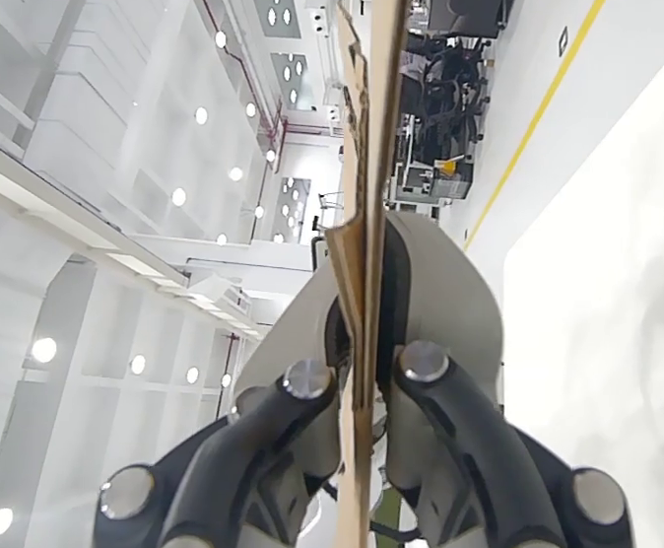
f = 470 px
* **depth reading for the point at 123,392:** 6.28 metres
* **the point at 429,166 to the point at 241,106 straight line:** 4.66 metres
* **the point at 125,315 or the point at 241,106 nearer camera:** the point at 125,315
